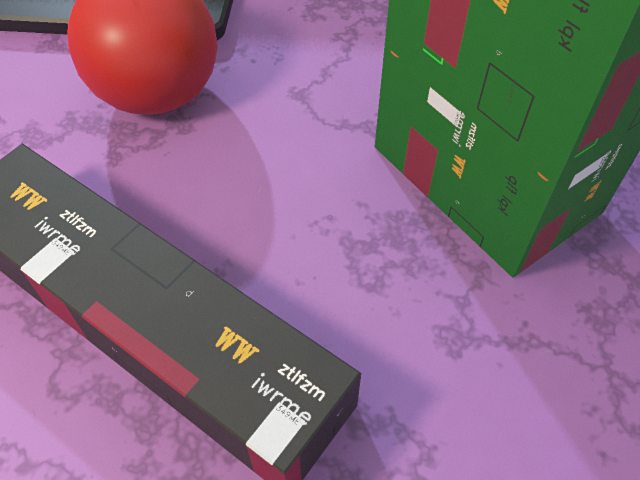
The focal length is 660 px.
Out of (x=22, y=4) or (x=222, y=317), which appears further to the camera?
(x=22, y=4)

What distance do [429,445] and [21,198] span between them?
202 millimetres

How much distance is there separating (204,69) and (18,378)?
0.566 ft

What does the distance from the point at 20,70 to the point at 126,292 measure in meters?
0.201

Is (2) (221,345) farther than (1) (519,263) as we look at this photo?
No

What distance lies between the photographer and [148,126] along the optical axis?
14.25 inches

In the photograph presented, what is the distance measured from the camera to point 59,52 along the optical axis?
397mm

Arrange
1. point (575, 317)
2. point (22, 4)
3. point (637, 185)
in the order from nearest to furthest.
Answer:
point (575, 317), point (637, 185), point (22, 4)

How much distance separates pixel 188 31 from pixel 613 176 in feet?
0.690

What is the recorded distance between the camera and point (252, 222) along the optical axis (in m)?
0.325

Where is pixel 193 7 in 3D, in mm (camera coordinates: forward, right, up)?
(328, -63, 116)

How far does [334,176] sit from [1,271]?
0.166 m

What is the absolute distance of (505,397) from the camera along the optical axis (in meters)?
0.274

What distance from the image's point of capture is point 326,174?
0.342 metres

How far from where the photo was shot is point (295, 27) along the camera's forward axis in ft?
1.345

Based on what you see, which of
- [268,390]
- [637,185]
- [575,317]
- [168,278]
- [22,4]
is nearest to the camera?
[268,390]

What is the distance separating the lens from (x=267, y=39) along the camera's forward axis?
40.3 cm

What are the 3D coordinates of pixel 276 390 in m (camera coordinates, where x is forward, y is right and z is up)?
(0.238, -0.016, -0.054)

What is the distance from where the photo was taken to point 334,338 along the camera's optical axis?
289 mm

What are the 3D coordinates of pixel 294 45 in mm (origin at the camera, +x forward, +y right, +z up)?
(400, -15, 118)

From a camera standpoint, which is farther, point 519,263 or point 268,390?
point 519,263

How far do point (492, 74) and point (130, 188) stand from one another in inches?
7.41

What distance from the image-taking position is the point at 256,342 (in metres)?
0.249
